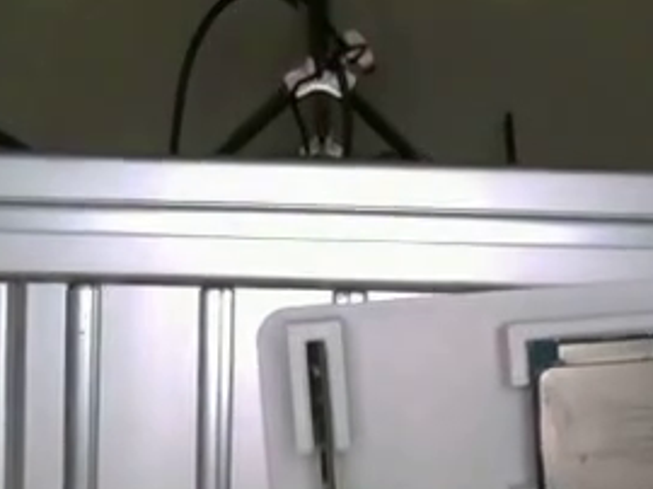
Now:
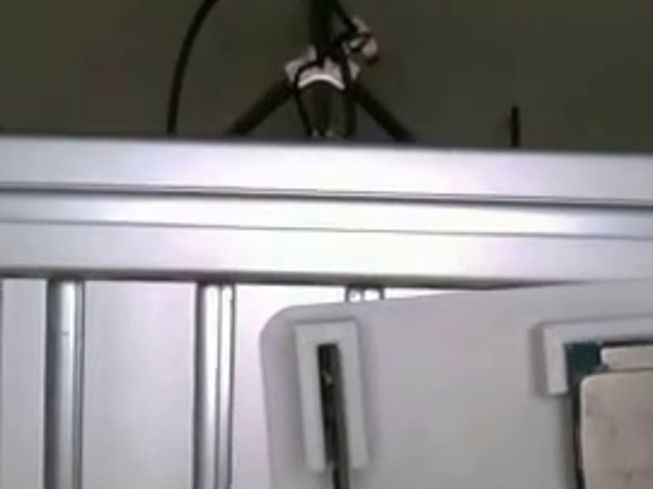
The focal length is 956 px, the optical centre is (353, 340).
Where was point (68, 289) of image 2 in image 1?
[86, 292]
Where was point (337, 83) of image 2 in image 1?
[335, 92]
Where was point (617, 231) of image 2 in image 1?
[575, 240]
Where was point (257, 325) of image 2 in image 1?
[254, 324]
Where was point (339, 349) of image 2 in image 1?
[326, 345]
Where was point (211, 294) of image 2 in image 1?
[213, 296]
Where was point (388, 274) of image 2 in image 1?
[370, 279]
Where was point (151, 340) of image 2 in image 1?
[159, 338]
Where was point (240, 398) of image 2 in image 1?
[239, 390]
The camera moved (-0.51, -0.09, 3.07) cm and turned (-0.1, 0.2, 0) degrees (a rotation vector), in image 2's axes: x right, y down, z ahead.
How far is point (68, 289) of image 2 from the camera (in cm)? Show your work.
Match in image 1: (86, 292)
Lens distortion: small
Without the rotation = (86, 292) rotated by (0.1, -0.2, 0) degrees = (82, 290)
Shift in x = 82 - 68 = 14 px
Pixels from centre = 82 - 353 = -271 px
Depth = (focal length · move right - pixels from centre · move ahead) / shift = (956 · (-0.51) - (-271) · 3.07) / 14 = (-487.56 - (-831.97)) / 14 = 344.41 / 14 = 24.6 cm
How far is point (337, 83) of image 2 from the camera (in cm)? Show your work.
Match in image 1: (335, 92)
Lens distortion: small
Without the rotation = (335, 92) rotated by (0.1, -0.2, 0) degrees = (332, 90)
Shift in y = 90 - 83 = 7 px, too small to triangulate
Depth ≈ 72.7 cm
